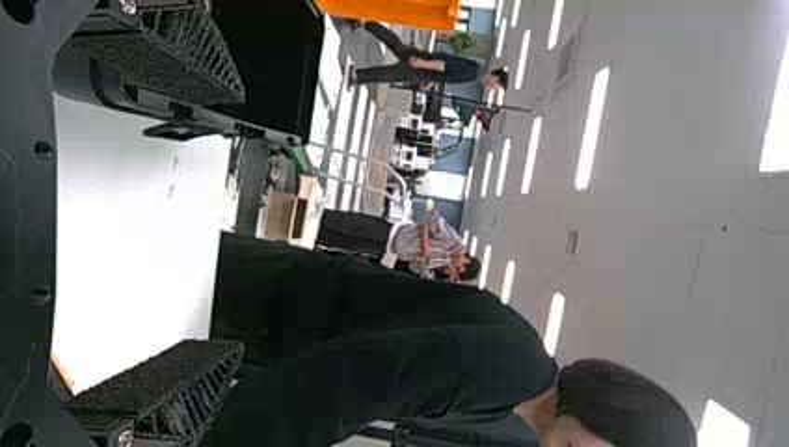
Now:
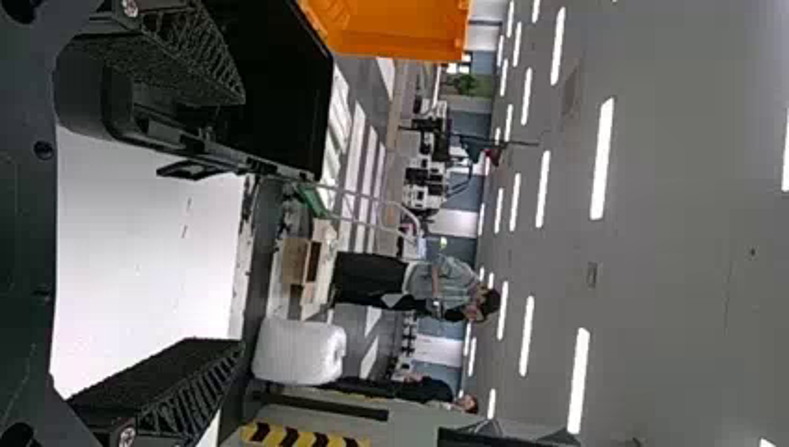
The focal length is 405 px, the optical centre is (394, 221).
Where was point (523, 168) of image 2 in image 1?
[514, 134]
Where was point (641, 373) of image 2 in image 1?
[609, 337]
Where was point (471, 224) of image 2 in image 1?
[459, 187]
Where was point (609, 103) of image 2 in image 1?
[604, 72]
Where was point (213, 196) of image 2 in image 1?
[199, 155]
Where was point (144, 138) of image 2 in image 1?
[134, 106]
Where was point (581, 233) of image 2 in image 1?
[565, 202]
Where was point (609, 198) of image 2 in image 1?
[596, 169]
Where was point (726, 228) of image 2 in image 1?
[703, 204]
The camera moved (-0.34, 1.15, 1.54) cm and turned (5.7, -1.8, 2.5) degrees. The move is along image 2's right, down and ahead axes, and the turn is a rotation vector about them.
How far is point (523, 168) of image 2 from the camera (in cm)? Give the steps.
Match in image 1: (514, 134)
Lens distortion: small
Without the rotation = (514, 134) rotated by (-5.7, 1.8, -2.5) degrees = (523, 169)
Disparity in y = 169 - 168 = 1 px, too small to triangulate
Depth by eye: about 847.9 cm
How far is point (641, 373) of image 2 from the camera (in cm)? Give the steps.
Match in image 1: (609, 337)
Lens distortion: small
Without the rotation = (609, 337) rotated by (-5.7, 1.8, -2.5) degrees = (639, 374)
Disparity in x = 639 - 641 = -2 px, too small to triangulate
Depth by eye: about 305.2 cm
